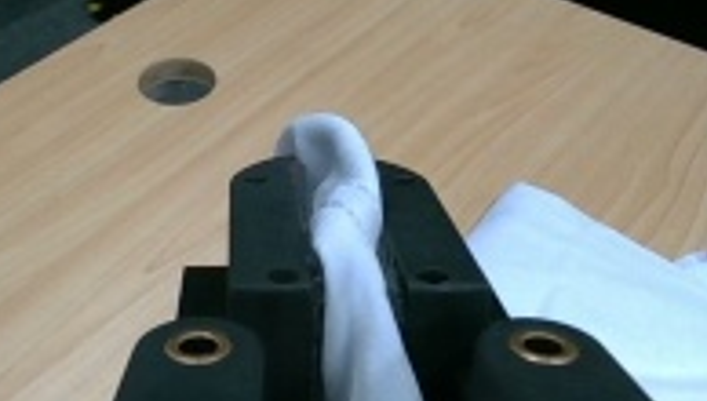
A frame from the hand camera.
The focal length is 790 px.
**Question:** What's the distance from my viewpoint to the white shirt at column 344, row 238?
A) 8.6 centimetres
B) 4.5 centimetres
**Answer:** A

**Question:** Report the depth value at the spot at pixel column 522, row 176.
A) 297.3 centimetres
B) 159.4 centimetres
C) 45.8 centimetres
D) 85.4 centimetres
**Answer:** C

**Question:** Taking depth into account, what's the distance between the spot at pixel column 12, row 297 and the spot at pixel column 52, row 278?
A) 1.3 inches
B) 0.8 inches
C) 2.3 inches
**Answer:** B

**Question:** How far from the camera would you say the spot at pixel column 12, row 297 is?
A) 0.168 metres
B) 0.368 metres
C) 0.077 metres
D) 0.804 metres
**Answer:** B

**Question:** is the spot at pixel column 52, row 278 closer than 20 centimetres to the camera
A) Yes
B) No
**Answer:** B

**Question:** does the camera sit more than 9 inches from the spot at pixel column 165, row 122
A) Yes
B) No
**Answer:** A

